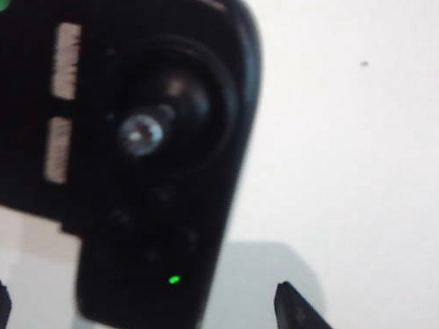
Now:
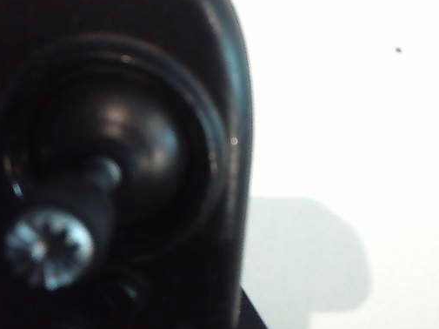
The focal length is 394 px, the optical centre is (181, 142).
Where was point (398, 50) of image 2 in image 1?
[365, 63]
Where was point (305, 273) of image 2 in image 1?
[277, 224]
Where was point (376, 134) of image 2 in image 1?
[341, 122]
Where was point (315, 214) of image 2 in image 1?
[290, 177]
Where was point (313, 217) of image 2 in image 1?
[289, 179]
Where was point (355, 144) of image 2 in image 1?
[326, 127]
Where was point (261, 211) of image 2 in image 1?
[251, 169]
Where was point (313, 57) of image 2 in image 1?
[303, 60]
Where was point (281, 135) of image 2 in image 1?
[274, 113]
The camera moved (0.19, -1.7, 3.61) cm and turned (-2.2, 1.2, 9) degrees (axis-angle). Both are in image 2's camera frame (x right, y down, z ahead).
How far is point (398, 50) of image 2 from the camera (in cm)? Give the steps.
Same point in image 1: (365, 63)
Lens distortion: small
With the camera's turn undone = (365, 63) rotated by (2.2, -1.2, -9) degrees = (341, 21)
Disparity in x = 341 - 398 = -57 px
Pixels from centre = 341 - 181 = 160 px
Depth = (focal length × move right - pixels from centre × move ahead) / disparity = (394 × 0.19 - 160 × 3.61) / (-57) = (74.86 - 577.6) / (-57) = -502.74 / (-57) = 8.8 cm
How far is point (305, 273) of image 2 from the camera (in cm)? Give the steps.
Same point in image 1: (277, 224)
Lens distortion: small
With the camera's turn undone = (277, 224) rotated by (2.2, -1.2, -9) degrees = (278, 193)
Disparity in y = 193 - 273 = -80 px
Pixels from centre = 193 - 142 = 51 px
Depth = (focal length × move down - pixels from centre × move ahead) / disparity = (394 × (-1.7) - 51 × 3.61) / (-80) = (-669.8 - 184.11) / (-80) = -853.91 / (-80) = 10.7 cm
